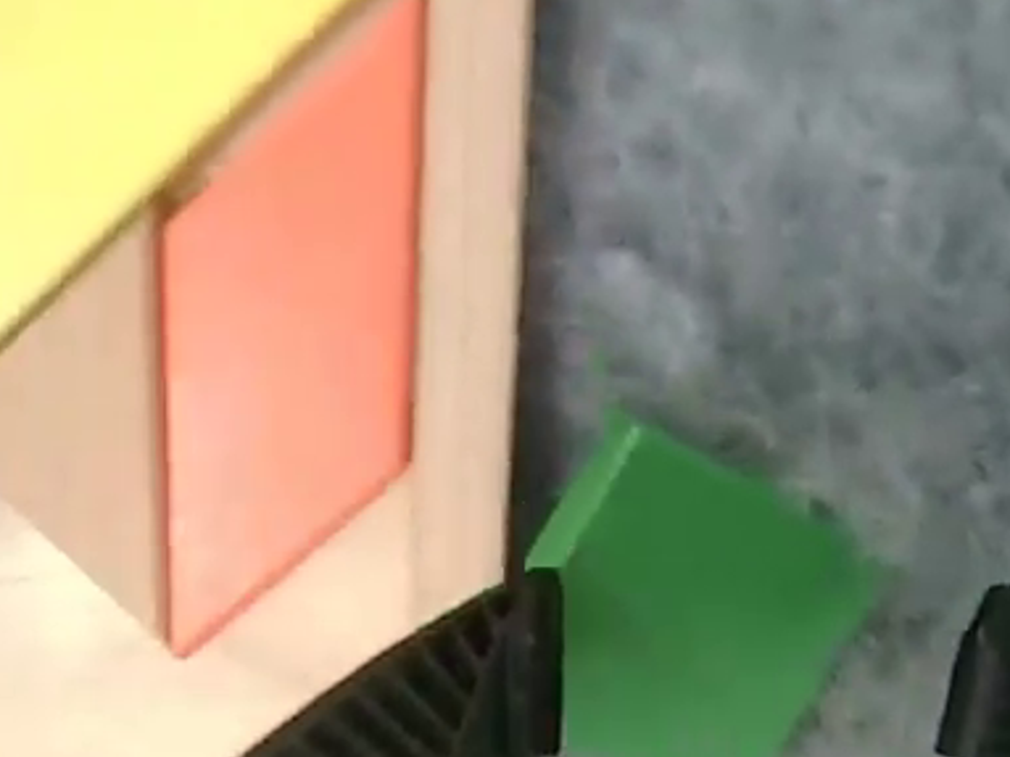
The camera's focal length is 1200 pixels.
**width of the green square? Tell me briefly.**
Around 0.036 m across.

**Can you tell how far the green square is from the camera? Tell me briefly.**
About 0.131 m from the camera.

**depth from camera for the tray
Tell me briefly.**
0.123 m, roughly.

